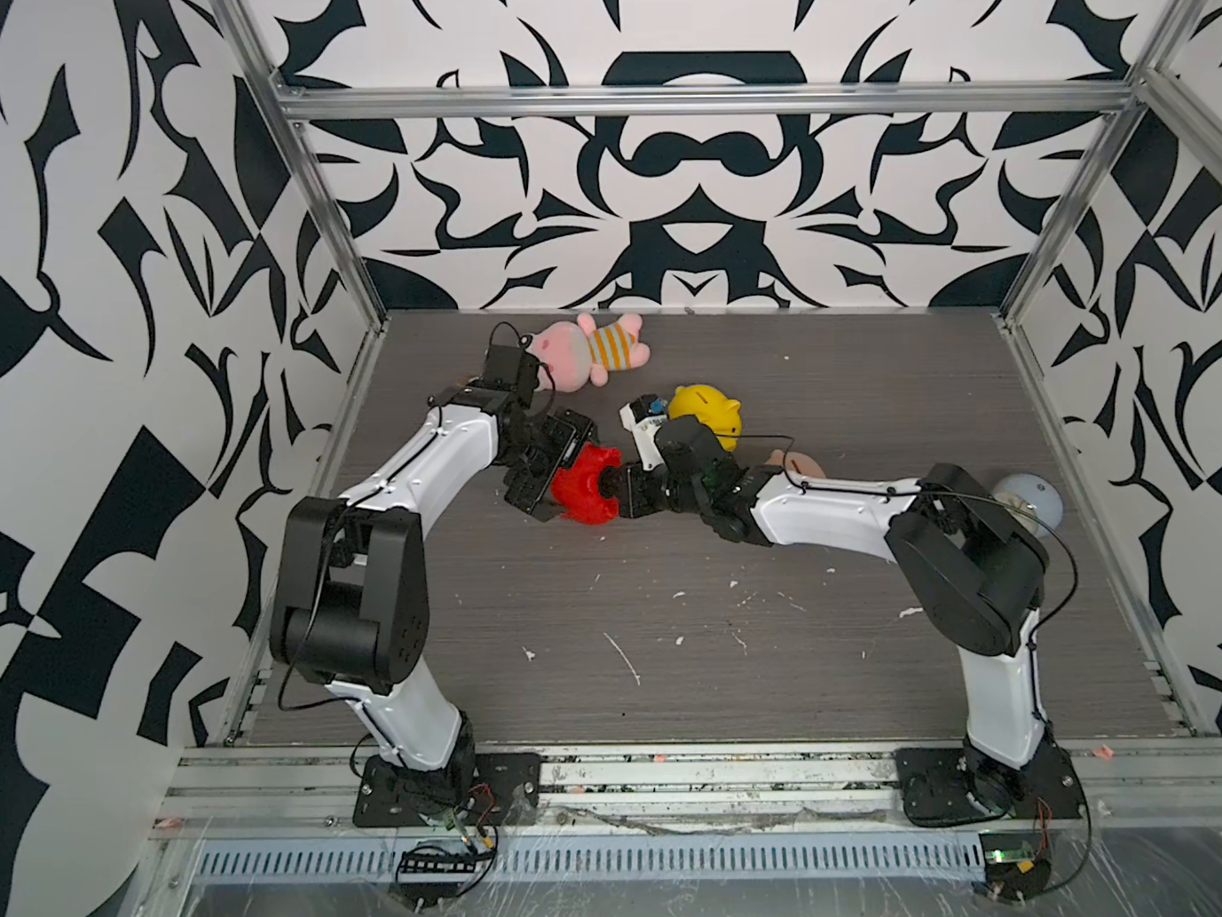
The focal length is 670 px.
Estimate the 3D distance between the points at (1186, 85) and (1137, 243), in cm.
20.6
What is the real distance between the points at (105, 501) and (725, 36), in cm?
88.7
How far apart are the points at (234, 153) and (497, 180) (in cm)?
34.9
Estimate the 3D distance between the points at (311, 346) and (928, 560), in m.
0.970
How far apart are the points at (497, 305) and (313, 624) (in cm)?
85.6
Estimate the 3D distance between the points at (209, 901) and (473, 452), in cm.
55.3
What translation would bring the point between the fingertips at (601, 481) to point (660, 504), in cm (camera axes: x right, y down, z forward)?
8.1, 1.3, -9.8
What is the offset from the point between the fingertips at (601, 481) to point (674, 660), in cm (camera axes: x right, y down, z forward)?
9.9, 21.7, -6.0
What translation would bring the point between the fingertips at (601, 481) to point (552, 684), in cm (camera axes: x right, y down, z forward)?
-5.4, 24.3, -7.2
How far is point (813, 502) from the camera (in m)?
0.627
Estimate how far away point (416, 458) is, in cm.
56.3
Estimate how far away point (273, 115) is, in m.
0.946
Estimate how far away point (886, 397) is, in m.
1.128
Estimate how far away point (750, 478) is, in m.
0.725
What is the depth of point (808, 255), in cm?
118.3
